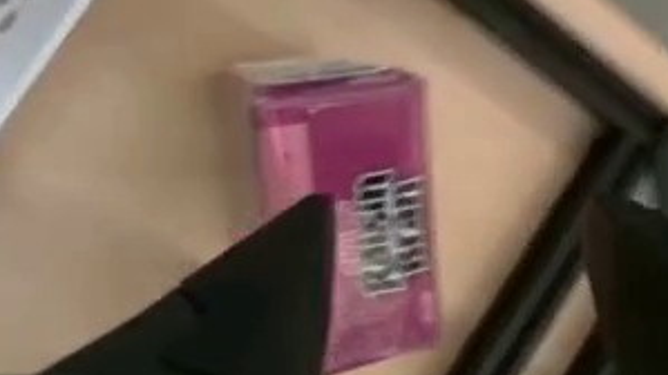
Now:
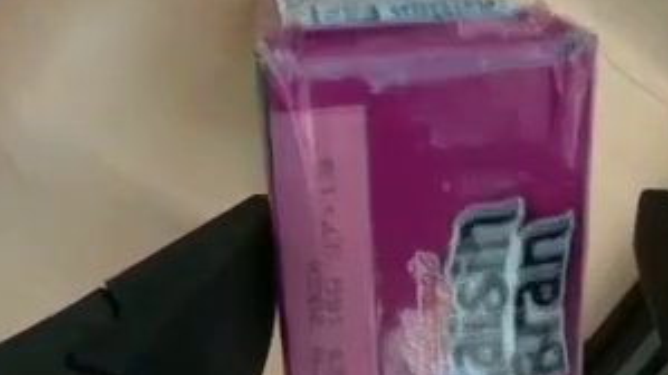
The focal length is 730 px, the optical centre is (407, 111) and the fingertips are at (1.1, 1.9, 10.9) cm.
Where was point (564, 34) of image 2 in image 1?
[410, 80]
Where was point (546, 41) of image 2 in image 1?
[400, 84]
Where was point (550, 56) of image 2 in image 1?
[402, 91]
